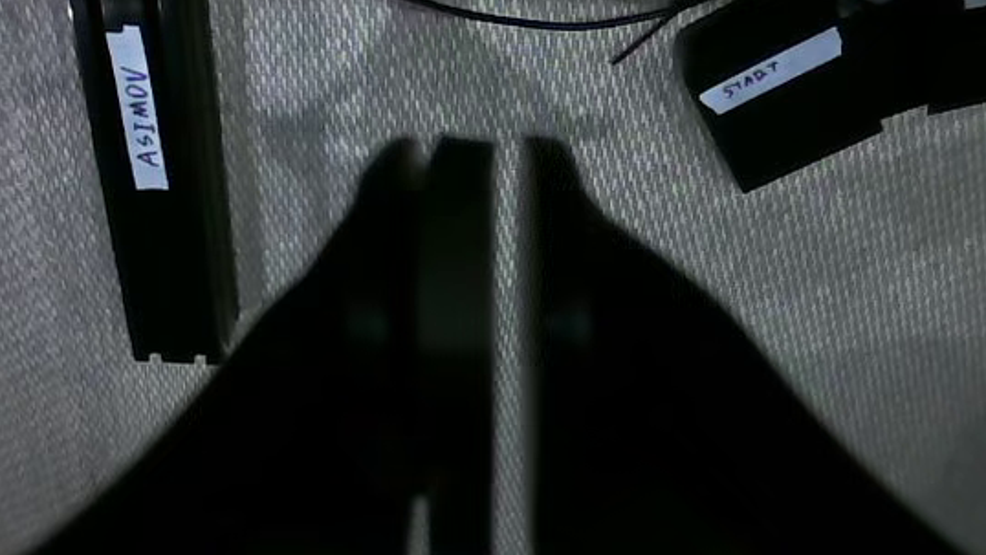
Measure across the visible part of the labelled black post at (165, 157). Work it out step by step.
Real size ≈ 7.2 cm
Endpoints: (98, 166), (221, 151)
Apparent size = √((221 − 98)² + (166 − 151)²) = 124 px
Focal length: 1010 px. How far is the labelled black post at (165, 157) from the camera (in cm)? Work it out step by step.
Distance = focal length × real size ÷ apparent size = 1010 × 7.2 ÷ 124 = 58.6 cm
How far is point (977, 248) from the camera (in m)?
0.676
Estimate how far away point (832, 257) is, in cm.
67.3
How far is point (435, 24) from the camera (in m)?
0.581
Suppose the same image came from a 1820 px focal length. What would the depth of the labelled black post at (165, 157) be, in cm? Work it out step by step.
Distance = focal length × real size ÷ apparent size = 1820 × 7.2 ÷ 124 = 105.7 cm
